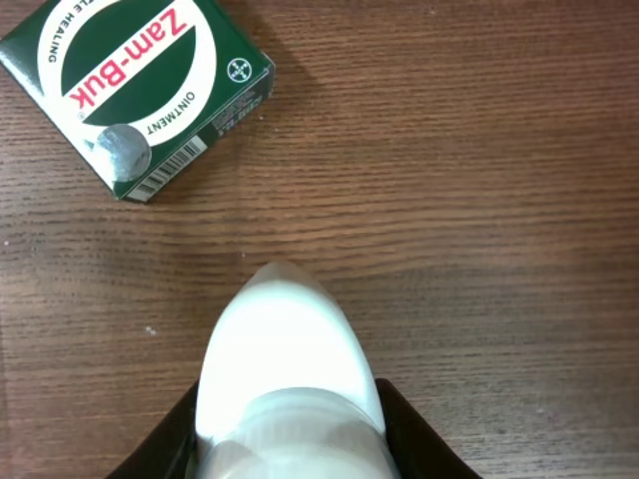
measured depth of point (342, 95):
6 inches
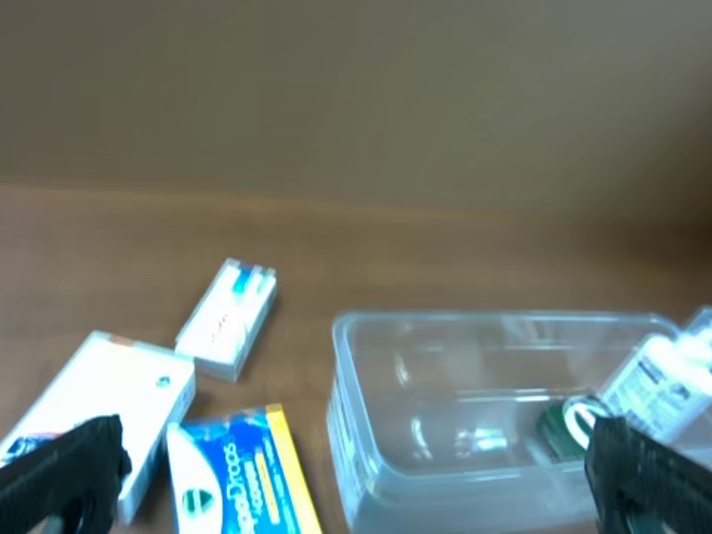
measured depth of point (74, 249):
19 inches
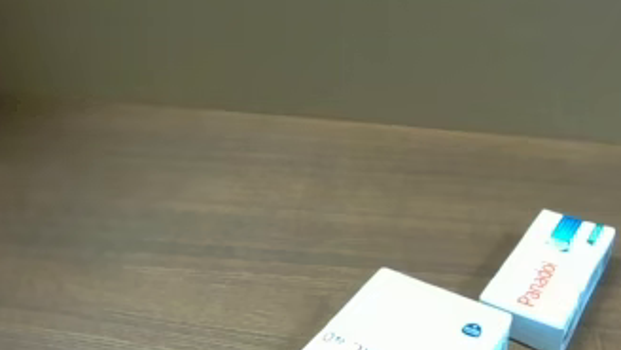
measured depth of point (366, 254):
17 inches
